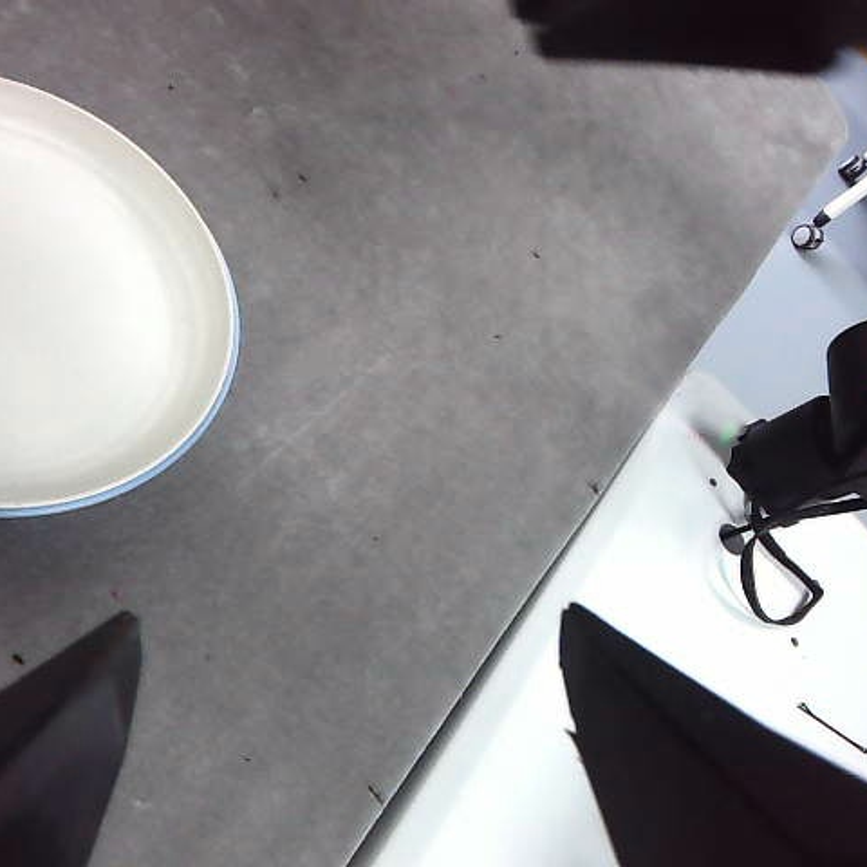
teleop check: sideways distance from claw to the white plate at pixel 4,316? For the white plate at pixel 4,316: 15.0 cm left.
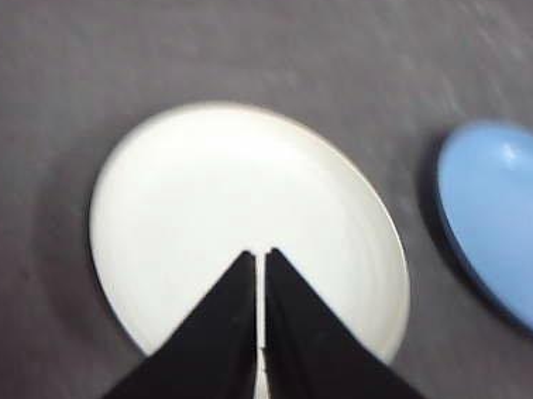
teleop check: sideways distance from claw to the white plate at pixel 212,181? For the white plate at pixel 212,181: 3.4 cm left.
